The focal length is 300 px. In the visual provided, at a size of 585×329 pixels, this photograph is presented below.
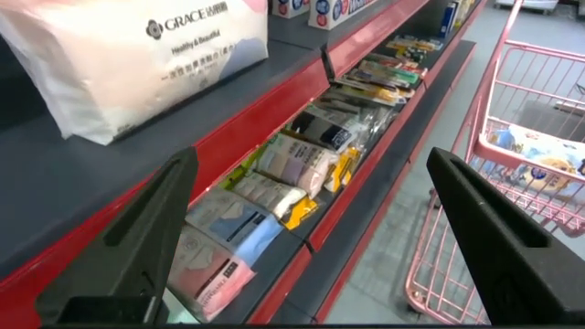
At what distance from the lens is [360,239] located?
110.0 cm

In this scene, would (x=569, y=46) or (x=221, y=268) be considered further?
(x=569, y=46)

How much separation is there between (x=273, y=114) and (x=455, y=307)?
3.416 ft

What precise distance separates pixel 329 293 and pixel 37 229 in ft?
2.995

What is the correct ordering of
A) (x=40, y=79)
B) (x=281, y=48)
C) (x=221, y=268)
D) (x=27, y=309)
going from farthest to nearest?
(x=221, y=268)
(x=281, y=48)
(x=40, y=79)
(x=27, y=309)

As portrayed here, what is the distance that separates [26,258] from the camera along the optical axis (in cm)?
17.7

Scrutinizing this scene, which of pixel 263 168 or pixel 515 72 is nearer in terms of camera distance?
pixel 263 168

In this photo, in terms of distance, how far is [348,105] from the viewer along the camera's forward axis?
0.950m

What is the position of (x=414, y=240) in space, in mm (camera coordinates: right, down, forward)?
(510, 296, 1243)

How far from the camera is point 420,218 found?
1.322 meters

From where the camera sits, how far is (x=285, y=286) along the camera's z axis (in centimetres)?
61.6

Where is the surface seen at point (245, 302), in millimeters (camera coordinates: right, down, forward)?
(-86, 251, 568)

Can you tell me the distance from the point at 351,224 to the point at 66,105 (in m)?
1.033

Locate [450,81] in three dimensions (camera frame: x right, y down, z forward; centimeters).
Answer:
(95.8, -52.6, 180.9)

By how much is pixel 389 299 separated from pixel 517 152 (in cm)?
69.9

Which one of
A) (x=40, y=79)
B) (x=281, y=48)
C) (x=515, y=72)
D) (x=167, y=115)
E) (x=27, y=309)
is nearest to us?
(x=27, y=309)

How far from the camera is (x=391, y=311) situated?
1.052 m

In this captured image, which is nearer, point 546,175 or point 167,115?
point 167,115

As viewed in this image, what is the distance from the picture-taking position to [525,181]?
2.071 ft

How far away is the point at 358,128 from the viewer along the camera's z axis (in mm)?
795

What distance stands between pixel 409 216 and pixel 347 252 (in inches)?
16.62

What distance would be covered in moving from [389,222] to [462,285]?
34.5 centimetres

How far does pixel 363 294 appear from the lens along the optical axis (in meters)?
1.085
